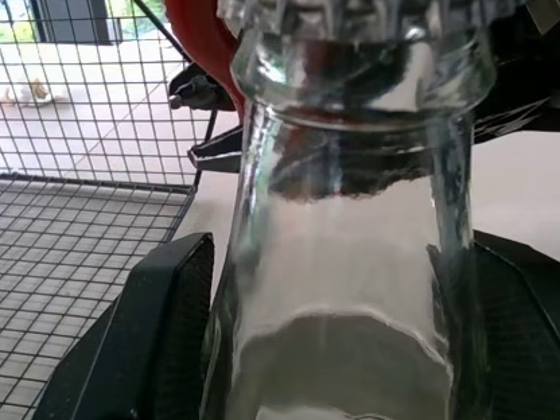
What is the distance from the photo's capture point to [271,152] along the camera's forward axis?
74 millimetres

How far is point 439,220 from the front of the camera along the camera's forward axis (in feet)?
0.230

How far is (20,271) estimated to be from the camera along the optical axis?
291mm

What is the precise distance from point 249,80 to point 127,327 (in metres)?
0.036

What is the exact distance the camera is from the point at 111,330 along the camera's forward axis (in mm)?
69

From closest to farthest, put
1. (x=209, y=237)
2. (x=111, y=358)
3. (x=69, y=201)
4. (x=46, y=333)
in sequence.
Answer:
(x=111, y=358) < (x=209, y=237) < (x=46, y=333) < (x=69, y=201)

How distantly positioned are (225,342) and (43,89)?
0.468 metres

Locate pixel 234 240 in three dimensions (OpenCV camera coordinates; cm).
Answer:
(-0.7, 0.4, 7.8)

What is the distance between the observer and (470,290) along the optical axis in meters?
0.072

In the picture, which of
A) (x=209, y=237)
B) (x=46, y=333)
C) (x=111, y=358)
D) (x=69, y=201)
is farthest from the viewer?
(x=69, y=201)

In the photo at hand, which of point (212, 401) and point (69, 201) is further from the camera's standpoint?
point (69, 201)

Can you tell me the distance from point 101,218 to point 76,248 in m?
0.030

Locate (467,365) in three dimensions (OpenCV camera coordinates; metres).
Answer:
(0.026, 0.022, 0.073)

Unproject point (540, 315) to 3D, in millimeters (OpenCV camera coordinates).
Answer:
(33, 14, 67)

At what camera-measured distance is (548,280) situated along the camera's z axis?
0.072 metres

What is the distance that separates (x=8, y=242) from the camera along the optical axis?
1.038 feet

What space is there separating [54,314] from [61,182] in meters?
0.134

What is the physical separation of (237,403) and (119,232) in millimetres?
258

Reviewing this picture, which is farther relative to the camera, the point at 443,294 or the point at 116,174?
the point at 116,174

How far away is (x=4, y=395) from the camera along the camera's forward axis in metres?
0.221

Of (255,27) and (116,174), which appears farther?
(116,174)

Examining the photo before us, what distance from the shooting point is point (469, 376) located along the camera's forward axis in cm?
7.3

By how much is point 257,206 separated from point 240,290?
0.039ft
